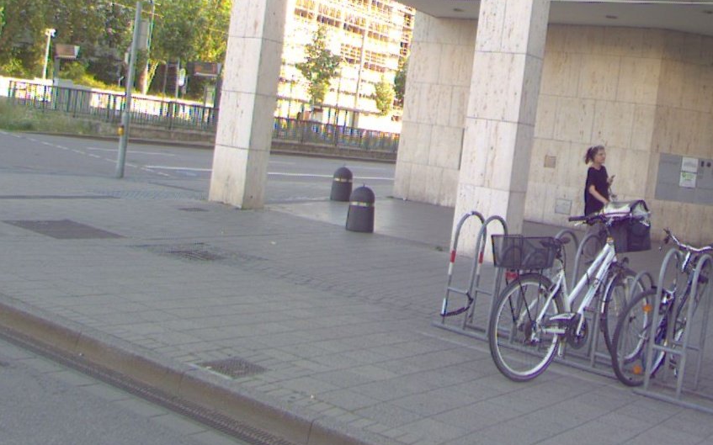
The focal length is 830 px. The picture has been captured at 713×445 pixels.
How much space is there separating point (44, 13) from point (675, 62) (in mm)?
74300

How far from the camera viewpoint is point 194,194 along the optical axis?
16183 mm

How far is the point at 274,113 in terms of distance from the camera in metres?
14.6

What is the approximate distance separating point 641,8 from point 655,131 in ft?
9.36

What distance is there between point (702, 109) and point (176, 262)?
1146 centimetres

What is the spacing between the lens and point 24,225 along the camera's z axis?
415 inches

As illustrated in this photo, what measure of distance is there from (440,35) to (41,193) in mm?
9292

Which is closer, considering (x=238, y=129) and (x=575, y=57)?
(x=238, y=129)

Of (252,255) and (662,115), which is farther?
(662,115)

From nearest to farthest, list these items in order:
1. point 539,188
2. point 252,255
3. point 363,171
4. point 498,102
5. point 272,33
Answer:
point 252,255 → point 498,102 → point 272,33 → point 539,188 → point 363,171

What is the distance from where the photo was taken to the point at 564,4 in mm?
14718

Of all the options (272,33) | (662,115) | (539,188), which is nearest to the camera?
(272,33)

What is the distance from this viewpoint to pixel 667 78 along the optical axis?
52.2ft

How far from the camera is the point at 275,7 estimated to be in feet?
46.9

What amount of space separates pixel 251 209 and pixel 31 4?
240 ft

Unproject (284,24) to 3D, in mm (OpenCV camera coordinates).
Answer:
(-1220, -3292, 14459)

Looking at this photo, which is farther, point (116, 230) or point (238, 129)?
point (238, 129)

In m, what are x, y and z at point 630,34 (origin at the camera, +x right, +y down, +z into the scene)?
(5.60, -3.70, 16.23)

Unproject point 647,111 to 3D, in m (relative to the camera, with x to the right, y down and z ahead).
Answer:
(5.87, -2.14, 16.08)

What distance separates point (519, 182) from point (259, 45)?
5393 mm

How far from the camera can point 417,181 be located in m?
19.3

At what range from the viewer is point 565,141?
17.2 metres

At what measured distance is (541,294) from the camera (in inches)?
224
